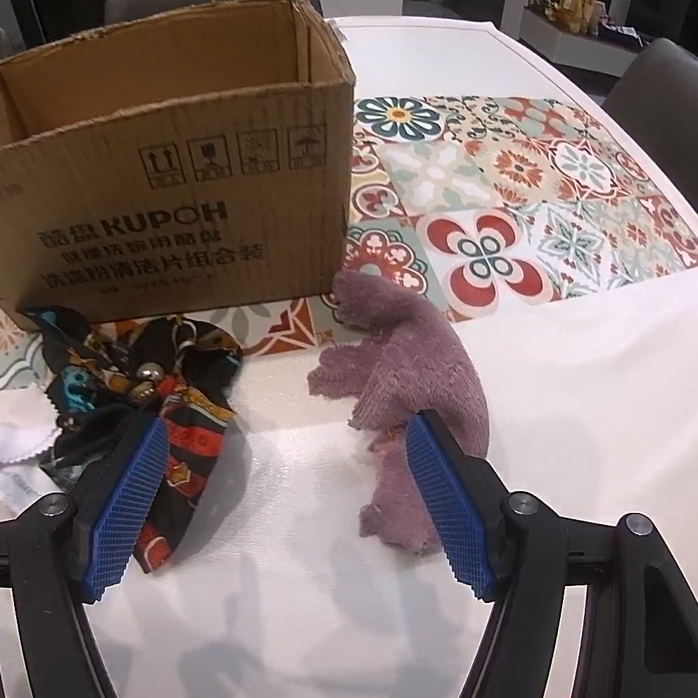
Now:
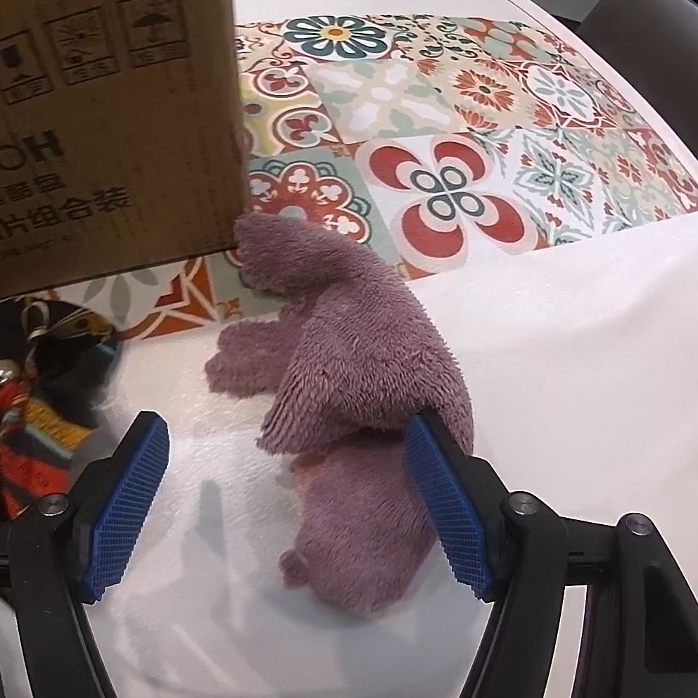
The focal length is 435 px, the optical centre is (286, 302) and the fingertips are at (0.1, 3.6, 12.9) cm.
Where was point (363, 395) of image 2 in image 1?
[417, 390]
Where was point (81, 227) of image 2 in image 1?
[223, 270]
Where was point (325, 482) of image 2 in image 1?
[395, 453]
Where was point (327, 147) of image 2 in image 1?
[395, 218]
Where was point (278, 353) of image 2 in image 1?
[363, 367]
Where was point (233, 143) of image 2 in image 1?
[342, 221]
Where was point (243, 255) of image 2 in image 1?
[337, 299]
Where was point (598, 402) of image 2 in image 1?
[591, 418]
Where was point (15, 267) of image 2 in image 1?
[161, 293]
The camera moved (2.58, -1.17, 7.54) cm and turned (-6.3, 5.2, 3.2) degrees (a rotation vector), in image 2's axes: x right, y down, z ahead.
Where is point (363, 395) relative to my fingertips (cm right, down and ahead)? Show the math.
Match in image 1: (417, 390)
Lens distortion: too large to triangulate
Depth by eye: about 12.1 cm
Right of the camera = (x - centre x) * depth / focal length = (363 - 286) * 12.1 / 435 = 2.1 cm
Down from the camera = (y - centre y) * depth / focal length = (395 - 302) * 12.1 / 435 = 2.6 cm
Offset = (right, down, depth) - fingertips = (2.1, 2.6, 12.1) - (0.1, 3.6, 12.9) = (2.0, -1.0, -0.8) cm
Is that point where the fingertips would close? maybe
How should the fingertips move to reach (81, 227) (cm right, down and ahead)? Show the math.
Match in image 1: (223, 270)
Lens distortion: too large to triangulate
Depth by eye: about 16.8 cm
Right of the camera: about -8.7 cm
Down from the camera: about -3.2 cm
Offset = (right, down, depth) - fingertips = (-8.7, -3.2, 16.8) - (0.1, 3.6, 12.9) = (-8.8, -6.8, 3.9) cm
Is that point where the fingertips would close? no
